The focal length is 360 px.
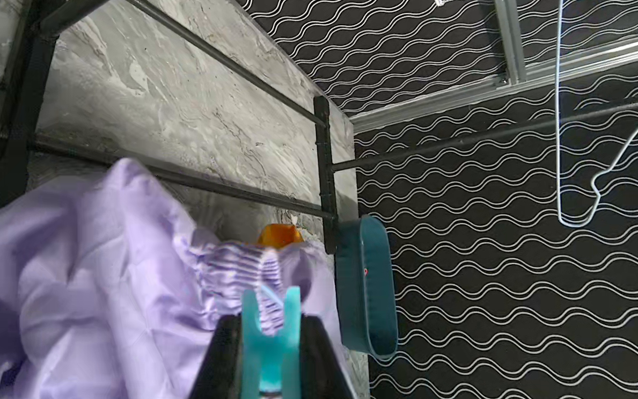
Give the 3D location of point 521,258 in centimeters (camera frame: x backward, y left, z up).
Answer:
(-79.0, -39.1, -9.8)

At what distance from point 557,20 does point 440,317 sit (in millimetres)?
598

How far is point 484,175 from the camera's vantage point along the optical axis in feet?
2.84

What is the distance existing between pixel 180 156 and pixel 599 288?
0.74 meters

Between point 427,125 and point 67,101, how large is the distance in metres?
0.84

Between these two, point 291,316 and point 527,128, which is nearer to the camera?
point 291,316

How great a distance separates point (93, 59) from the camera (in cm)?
33.6

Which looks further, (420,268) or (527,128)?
(420,268)

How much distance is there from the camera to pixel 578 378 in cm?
70.9

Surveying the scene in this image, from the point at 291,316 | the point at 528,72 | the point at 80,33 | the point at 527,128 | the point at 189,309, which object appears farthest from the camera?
the point at 528,72

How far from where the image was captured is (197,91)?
0.47 meters

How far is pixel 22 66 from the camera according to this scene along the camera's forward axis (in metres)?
0.27

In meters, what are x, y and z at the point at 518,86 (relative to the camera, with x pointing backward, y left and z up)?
(-0.856, -0.451, 0.249)

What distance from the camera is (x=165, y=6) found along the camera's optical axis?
43.1 cm

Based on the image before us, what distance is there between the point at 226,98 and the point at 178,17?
127mm

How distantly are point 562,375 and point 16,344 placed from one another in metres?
0.80

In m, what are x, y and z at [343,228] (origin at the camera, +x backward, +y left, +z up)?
(-0.766, -0.045, -0.049)

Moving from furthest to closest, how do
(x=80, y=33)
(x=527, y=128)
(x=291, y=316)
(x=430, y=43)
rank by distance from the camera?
(x=430, y=43) → (x=527, y=128) → (x=80, y=33) → (x=291, y=316)

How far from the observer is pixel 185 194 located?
432 mm

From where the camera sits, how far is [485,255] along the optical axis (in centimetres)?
82.3

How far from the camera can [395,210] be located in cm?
95.1

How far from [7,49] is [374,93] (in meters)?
0.79
